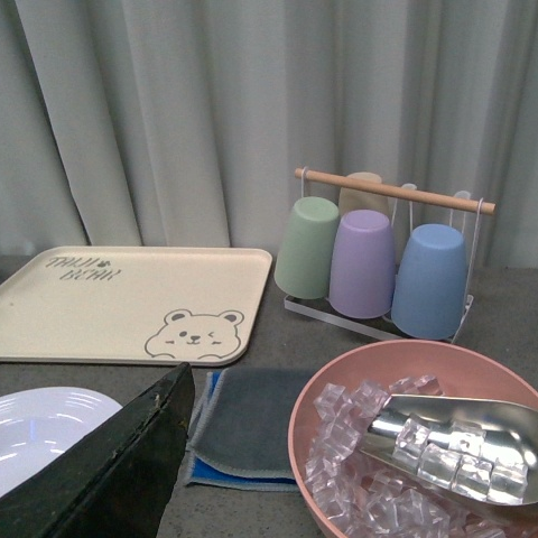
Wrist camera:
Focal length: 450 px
Find a metal scoop. Give the pixel, then the depth in centimeters.
[500, 444], 31.4 centimeters

How far should the end effector advance along its axis to be level with the rack @ [391, 191]? Tell me briefly.
Roughly 43.0 centimeters ahead of the tips.

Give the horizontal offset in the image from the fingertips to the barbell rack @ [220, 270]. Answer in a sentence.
There isn't a barbell rack in this view.

Where in the image can you see an inverted green cup?
[307, 247]

